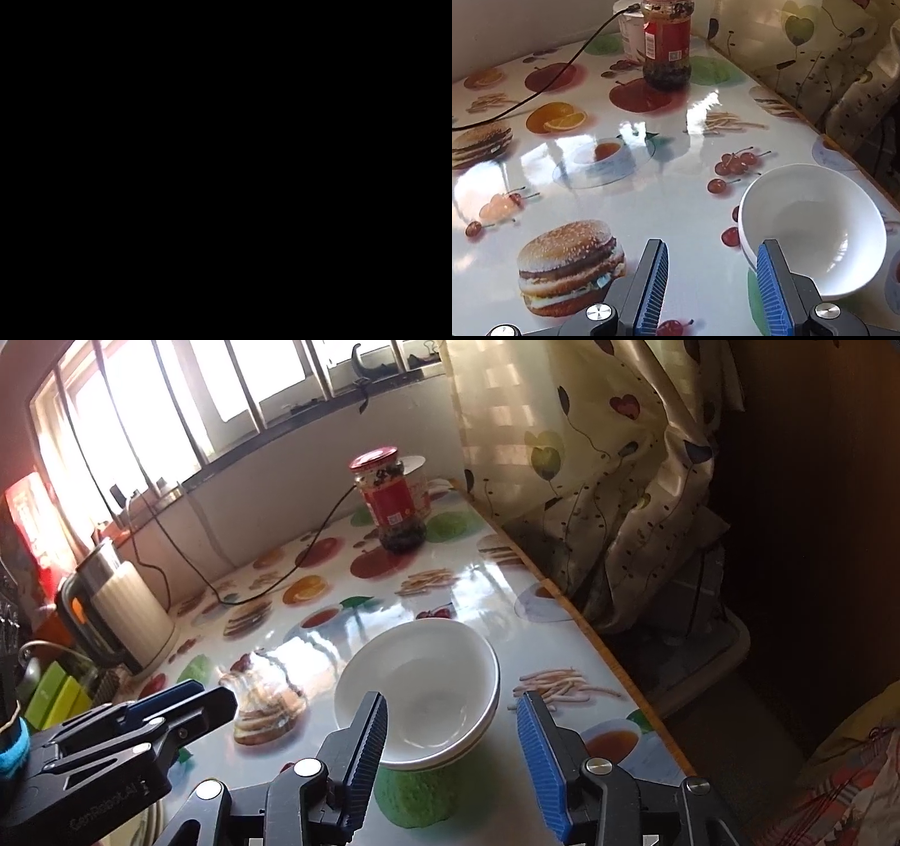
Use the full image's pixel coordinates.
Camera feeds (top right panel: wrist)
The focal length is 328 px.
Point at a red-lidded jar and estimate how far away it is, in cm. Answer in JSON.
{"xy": [666, 38], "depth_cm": 36.9}
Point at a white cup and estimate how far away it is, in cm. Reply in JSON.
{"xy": [630, 28], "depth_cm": 42.1}
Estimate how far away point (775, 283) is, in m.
0.091
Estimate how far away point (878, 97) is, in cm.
51.3
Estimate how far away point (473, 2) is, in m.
0.371
